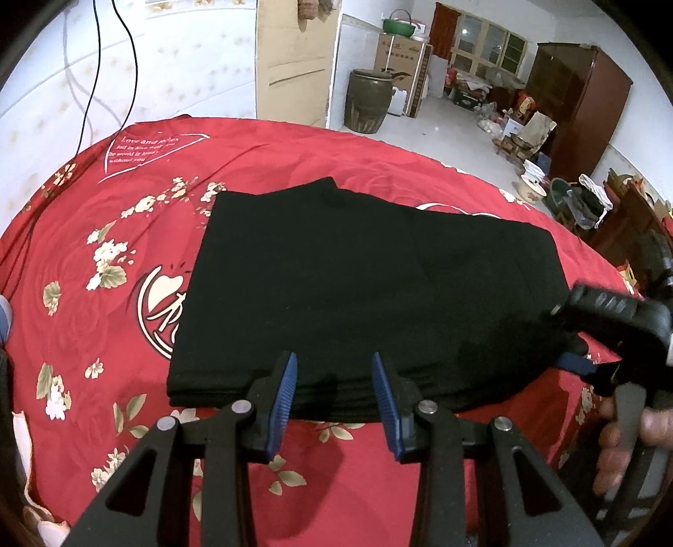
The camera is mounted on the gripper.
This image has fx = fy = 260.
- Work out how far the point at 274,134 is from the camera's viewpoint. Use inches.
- 15.6 inches.
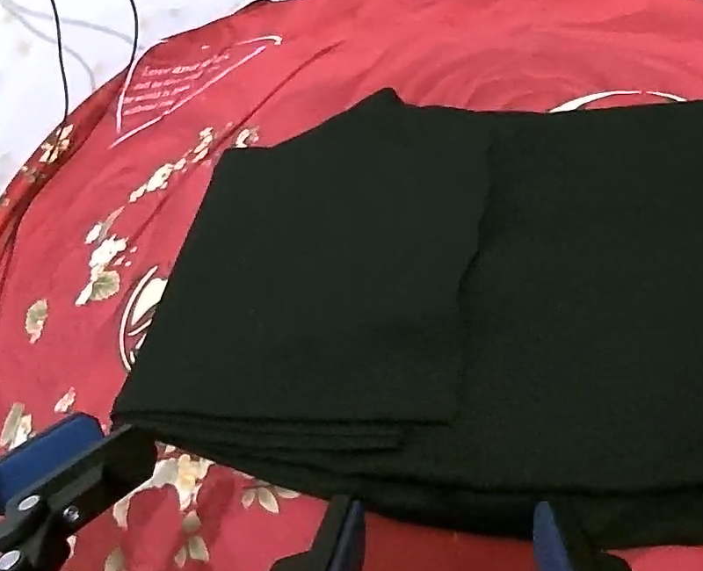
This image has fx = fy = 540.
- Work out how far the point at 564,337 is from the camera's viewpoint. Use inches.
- 7.4 inches.
